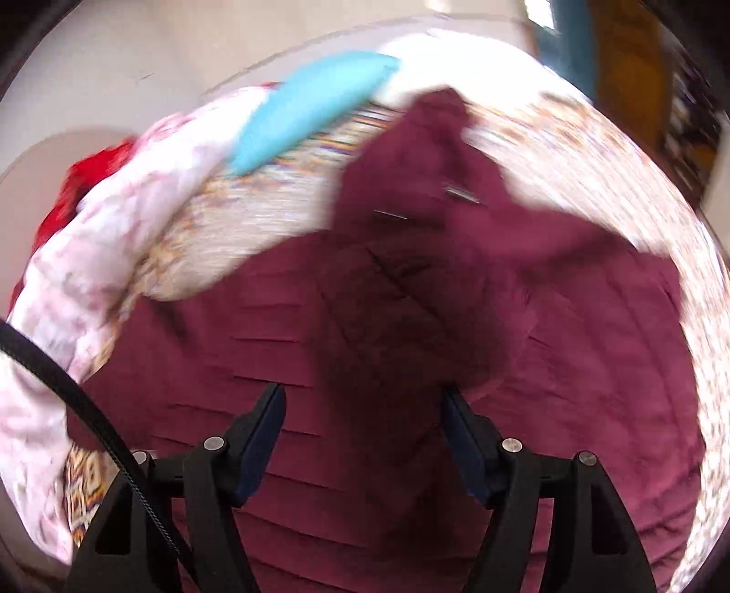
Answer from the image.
Query: By what amount is the spot at pixel (231, 444) deeper than the spot at pixel (208, 533)? Measure in cm. Tell me briefly.
Result: Something like 3.3 cm.
Query: Under 3 cm from the camera, the spot at pixel (578, 468)?
Result: No
Query: How far do you reckon the spot at pixel (231, 444) is from the spot at pixel (482, 441)? Measure in cm. Answer in a sentence.
Result: They're about 7.8 cm apart.
Query: Let me know the depth of the spot at pixel (565, 506). Measure in cm. Tell me briefly.
Result: Depth: 5.1 cm.
Query: Report the point-to-point distance between the spot at pixel (492, 465) and the spot at pixel (565, 506). Measure in cm. Tell me briefly.
Result: roughly 3.1 cm
Query: The spot at pixel (208, 533) to the spot at pixel (578, 468), how far? Measure in cm. Tell me briefly.
Result: Approximately 10.0 cm.
Query: Guess how far the spot at pixel (492, 465) is from the lens. Measure in cm. Answer in a sentence.
Result: That's 6.6 cm.
Query: How much distance separates the camera from the spot at pixel (230, 467)? Measure in cm. Answer in a sentence.
Result: Its depth is about 6.5 cm.
